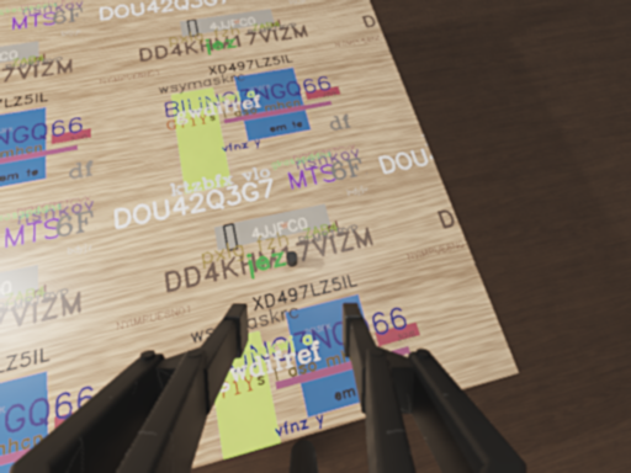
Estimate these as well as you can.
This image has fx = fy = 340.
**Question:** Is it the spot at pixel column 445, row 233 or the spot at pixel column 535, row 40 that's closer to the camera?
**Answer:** spot at pixel column 445, row 233

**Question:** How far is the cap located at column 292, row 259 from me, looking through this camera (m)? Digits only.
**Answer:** 0.437

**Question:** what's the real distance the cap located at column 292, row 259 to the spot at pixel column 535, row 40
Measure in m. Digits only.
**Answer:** 2.209

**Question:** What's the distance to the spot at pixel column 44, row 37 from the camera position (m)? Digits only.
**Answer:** 0.570

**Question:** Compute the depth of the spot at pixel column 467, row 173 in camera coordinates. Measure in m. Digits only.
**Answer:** 1.580

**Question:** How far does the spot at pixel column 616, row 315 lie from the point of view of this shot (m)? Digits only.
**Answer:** 1.397

